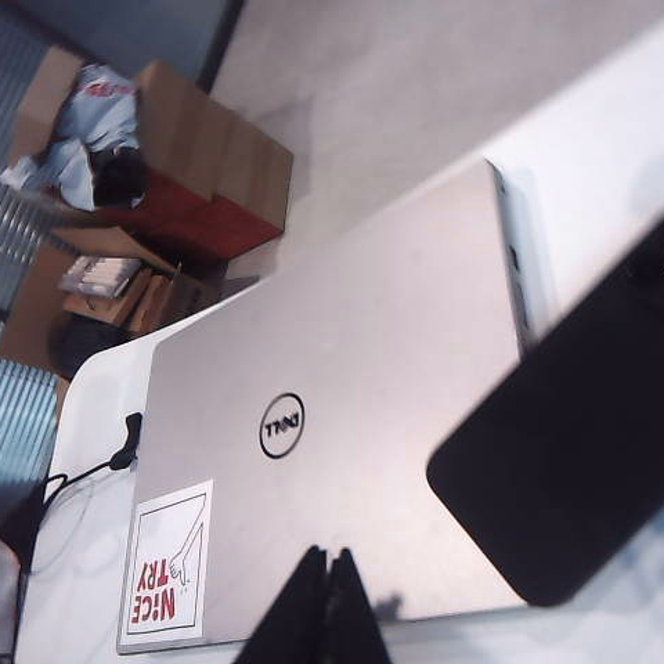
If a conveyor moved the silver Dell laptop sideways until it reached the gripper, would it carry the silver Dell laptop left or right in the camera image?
right
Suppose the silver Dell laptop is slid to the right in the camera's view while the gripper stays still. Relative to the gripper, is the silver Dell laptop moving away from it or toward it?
toward it
